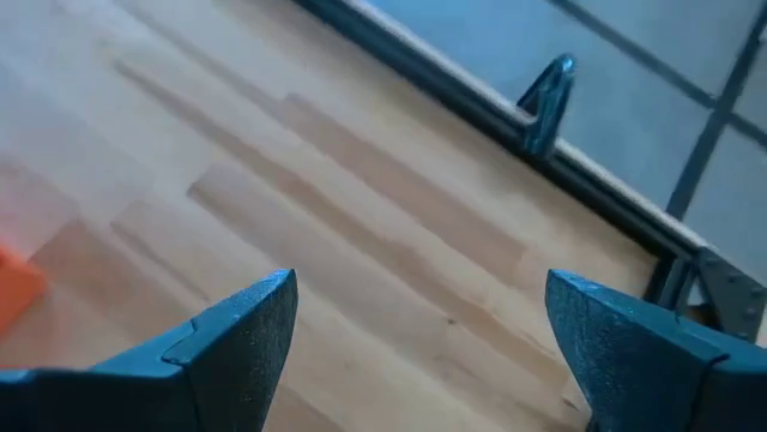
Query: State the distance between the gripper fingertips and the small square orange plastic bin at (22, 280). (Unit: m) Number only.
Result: 0.242
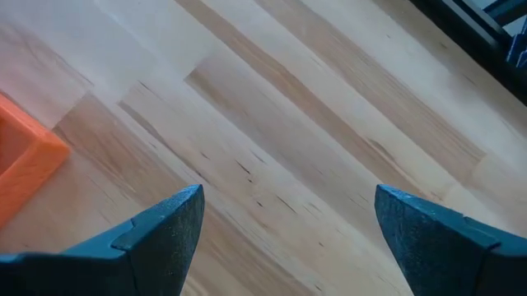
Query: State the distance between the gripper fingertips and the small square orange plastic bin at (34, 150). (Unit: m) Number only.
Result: 0.139
